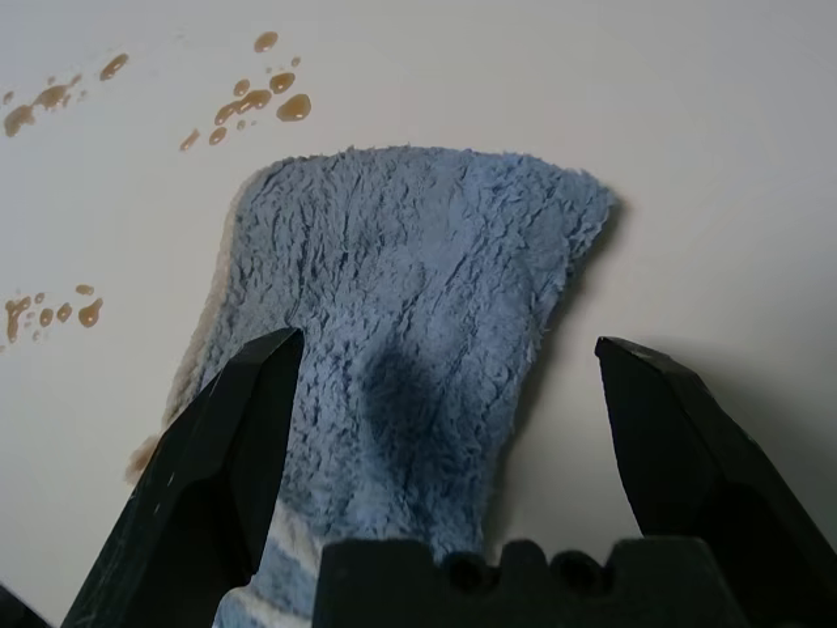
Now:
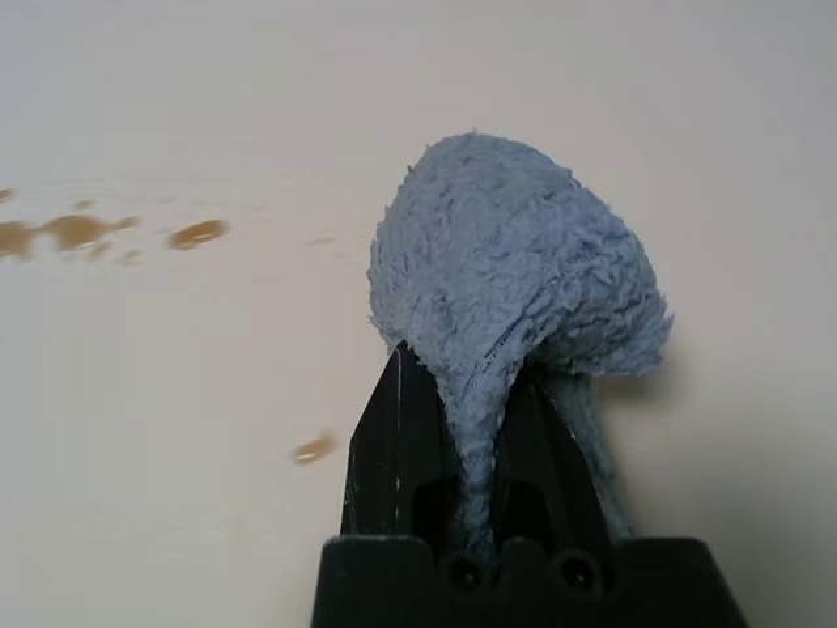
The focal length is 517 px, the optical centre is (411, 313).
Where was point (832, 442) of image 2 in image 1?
[412, 39]
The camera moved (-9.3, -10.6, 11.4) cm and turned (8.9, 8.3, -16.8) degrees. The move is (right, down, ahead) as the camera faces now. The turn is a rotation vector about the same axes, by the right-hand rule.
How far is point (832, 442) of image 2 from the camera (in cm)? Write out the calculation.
Same point in image 1: (412, 39)
Lens distortion: small
With the camera's turn undone = (412, 39) rotated by (-8.9, -8.3, 16.8) degrees = (403, 134)
Disparity in x = 403 - 832 = -429 px
Pixels from centre = 403 - 411 = -8 px
Depth = (focal length * move right - pixels from centre * move ahead) / disparity = (517 * (-9.3) - (-8) * 11.4) / (-429) = (-4808.1 - (-91.2)) / (-429) = -4716.9 / (-429) = 11.0 cm
